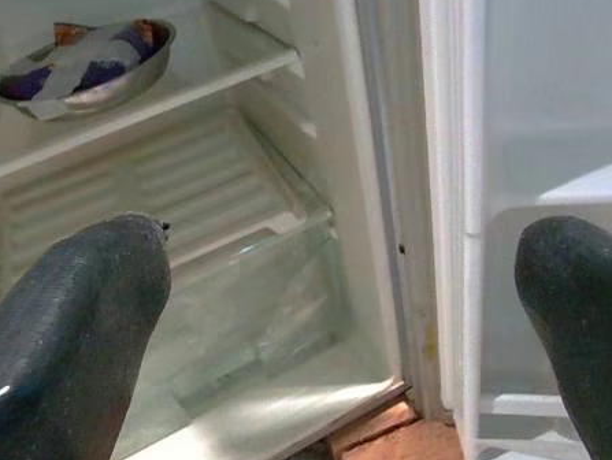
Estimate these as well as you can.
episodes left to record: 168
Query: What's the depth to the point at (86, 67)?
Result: about 45.9 centimetres
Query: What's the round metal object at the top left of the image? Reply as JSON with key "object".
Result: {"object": "metal bowl"}
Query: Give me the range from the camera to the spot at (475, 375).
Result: about 44.7 centimetres
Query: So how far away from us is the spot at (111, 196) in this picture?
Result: about 63.2 centimetres
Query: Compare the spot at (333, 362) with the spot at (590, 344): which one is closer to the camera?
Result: the spot at (590, 344)
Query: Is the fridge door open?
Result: Yes, the fridge door is open.
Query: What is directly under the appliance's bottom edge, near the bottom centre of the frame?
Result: reddish bricks
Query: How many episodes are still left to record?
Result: 168 episodes
